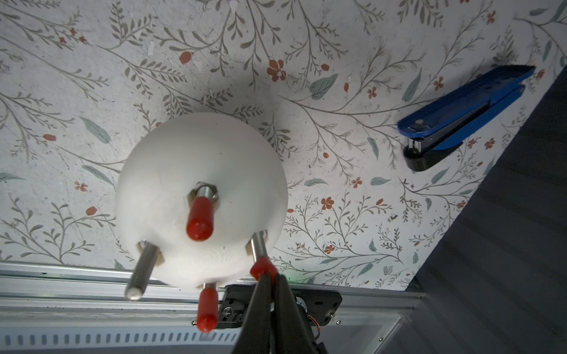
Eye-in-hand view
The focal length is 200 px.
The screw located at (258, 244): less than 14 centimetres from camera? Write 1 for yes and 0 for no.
1
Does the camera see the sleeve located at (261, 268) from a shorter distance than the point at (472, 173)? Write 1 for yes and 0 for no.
1
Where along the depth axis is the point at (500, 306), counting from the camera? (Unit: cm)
Around 32.4 centimetres.
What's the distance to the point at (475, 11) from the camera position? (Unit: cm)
Around 20.9 centimetres.
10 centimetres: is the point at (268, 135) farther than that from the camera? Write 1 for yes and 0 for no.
1
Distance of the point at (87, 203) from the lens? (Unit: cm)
Around 19.3 centimetres.
